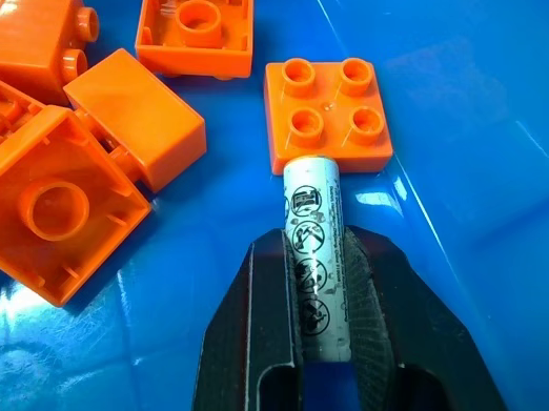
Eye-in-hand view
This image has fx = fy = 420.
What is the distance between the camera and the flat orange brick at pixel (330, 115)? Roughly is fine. 0.12 m from the camera.
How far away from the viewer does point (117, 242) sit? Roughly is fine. Point (117, 242) sits about 0.10 m away.
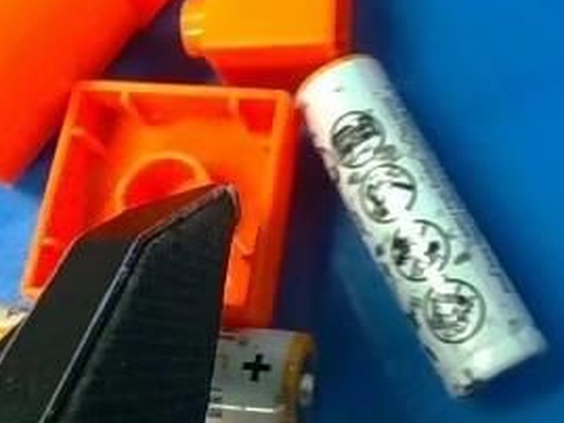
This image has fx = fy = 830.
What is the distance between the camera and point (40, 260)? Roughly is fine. 0.12 m from the camera.
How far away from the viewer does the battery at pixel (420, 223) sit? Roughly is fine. The battery at pixel (420, 223) sits about 0.11 m away.
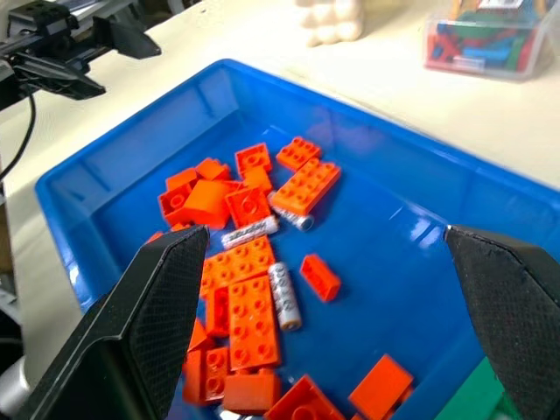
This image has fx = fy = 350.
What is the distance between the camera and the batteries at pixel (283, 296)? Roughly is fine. 0.23 m from the camera.
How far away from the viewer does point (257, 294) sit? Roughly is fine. Point (257, 294) sits about 0.24 m away.
